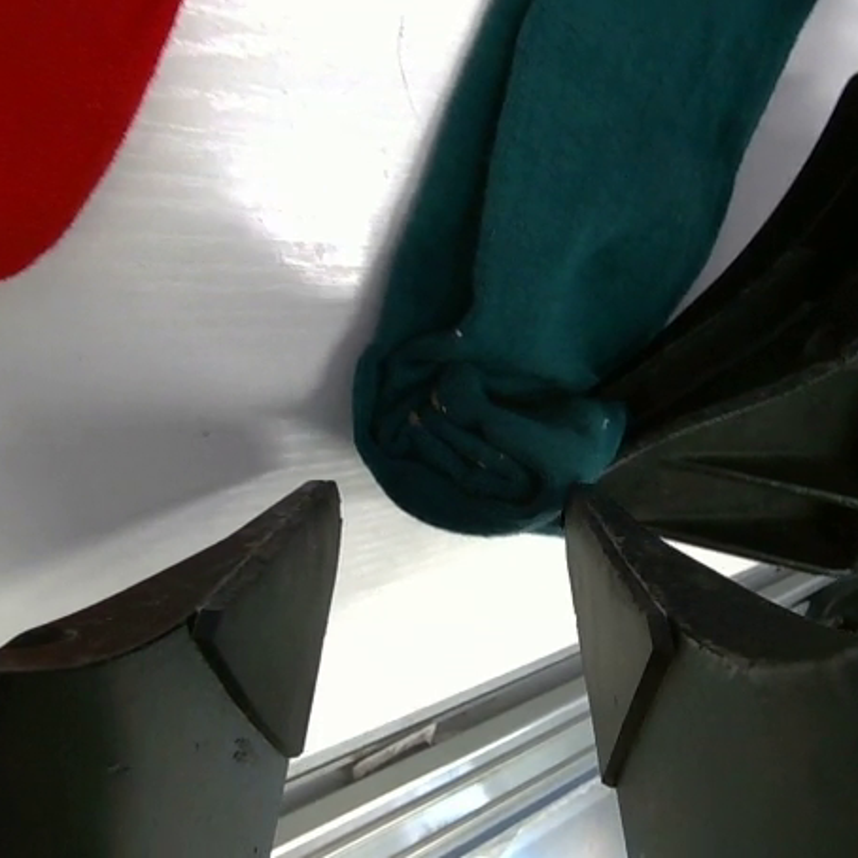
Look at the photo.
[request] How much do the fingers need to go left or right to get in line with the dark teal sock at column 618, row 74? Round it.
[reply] right by 3 centimetres
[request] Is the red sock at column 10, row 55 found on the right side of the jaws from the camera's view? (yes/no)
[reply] no
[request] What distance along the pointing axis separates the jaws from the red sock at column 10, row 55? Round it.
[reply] approx. 1 centimetre
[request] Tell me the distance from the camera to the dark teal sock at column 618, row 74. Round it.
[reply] approx. 15 centimetres
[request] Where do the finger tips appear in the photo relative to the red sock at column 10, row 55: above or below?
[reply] below
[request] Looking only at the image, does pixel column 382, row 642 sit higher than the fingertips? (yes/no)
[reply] no
